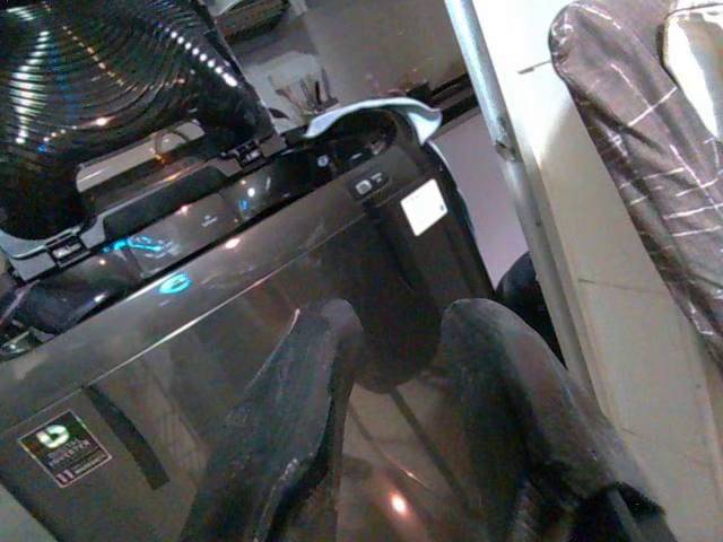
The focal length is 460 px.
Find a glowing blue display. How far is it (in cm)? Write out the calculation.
Location: (179, 282)
Edges: (160, 291), (190, 278)
Span in pixels = sqrt((190 - 160)^2 + (291 - 278)^2) = 33 px
Physical span: about 2.8 cm
Distance from the camera = focal length * physical span / span in pixels = 460 * 2.8 / 33 = 39.0 cm
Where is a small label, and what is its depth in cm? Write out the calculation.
Location: (61, 445)
Edges: (44, 425), (86, 474)
Span in pixels = sqrt((86 - 44)^2 + (474 - 425)^2) = 65 px
Physical span: about 5.3 cm
Distance from the camera = focal length * physical span / span in pixels = 460 * 5.3 / 65 = 37.5 cm
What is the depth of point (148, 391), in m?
0.396
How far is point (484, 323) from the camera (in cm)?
8.4
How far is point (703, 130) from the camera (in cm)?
29.5
